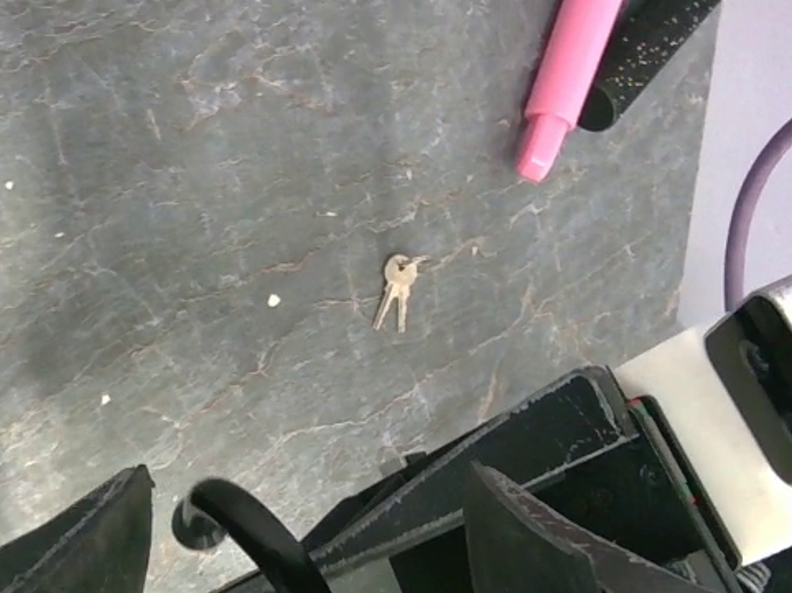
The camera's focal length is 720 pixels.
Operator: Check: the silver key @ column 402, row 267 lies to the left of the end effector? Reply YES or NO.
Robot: NO
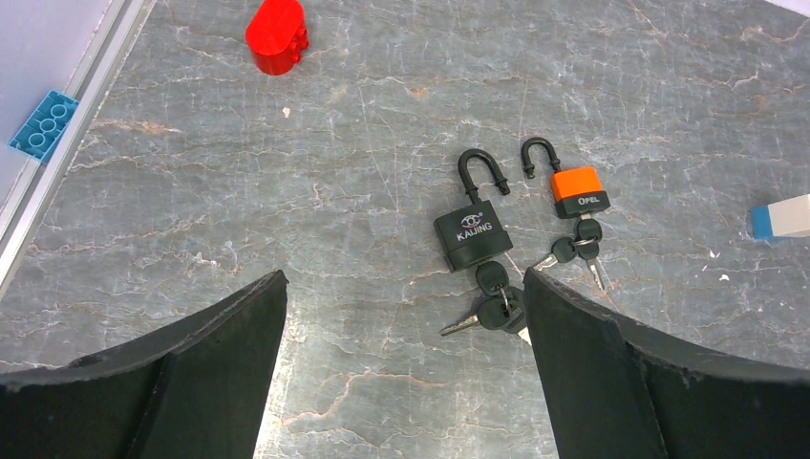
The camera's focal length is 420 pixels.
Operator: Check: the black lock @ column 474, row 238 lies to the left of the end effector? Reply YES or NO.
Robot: NO
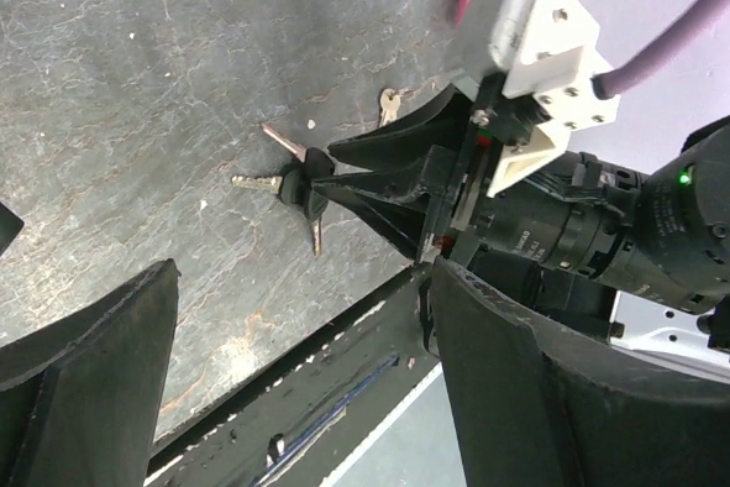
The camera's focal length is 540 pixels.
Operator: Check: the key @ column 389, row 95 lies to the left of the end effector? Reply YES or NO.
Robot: NO
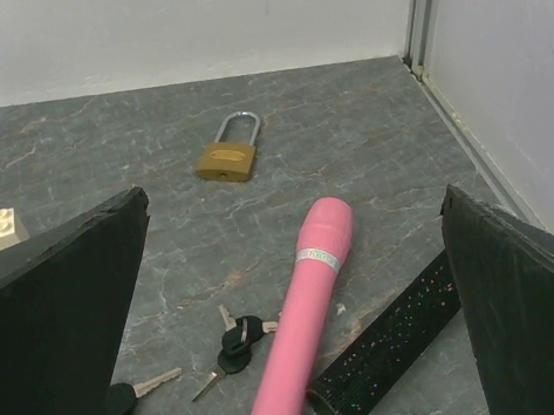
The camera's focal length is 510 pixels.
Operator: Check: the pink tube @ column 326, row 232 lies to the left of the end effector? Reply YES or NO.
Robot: NO
